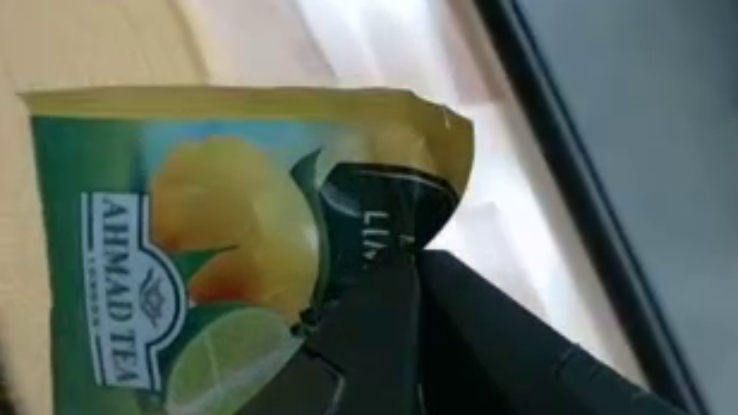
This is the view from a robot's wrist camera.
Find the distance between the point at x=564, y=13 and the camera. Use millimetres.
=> 2100 mm
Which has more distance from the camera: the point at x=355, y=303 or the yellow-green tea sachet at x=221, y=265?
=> the yellow-green tea sachet at x=221, y=265
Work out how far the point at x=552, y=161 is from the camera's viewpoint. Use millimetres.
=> 452 mm
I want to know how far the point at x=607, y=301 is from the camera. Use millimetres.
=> 444 mm
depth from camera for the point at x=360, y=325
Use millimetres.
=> 81 mm
